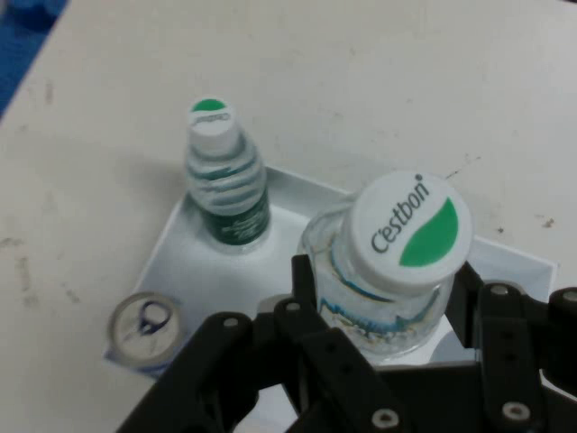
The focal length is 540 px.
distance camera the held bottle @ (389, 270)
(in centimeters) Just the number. 14.0
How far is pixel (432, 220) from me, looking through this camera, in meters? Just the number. 0.145
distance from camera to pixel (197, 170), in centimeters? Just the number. 37.7
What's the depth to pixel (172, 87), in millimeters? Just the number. 579
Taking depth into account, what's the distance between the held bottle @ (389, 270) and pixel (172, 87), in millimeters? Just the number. 487
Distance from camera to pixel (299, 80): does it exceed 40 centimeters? Yes.
